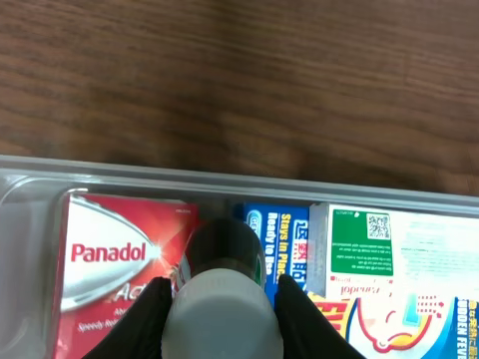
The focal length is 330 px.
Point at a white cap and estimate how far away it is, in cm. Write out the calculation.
Location: (221, 327)
Endpoints: (169, 313), (273, 313)
Apparent size = 273 - 169 = 104 px
Physical size ≈ 2.4 cm
Distance from the camera = focal length × physical size / apparent size = 330 × 2.4 / 104 = 7.6 cm
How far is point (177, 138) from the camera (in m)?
0.217
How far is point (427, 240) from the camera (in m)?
0.188
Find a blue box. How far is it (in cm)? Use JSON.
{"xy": [277, 222], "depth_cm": 19.6}
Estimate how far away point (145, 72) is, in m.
0.214
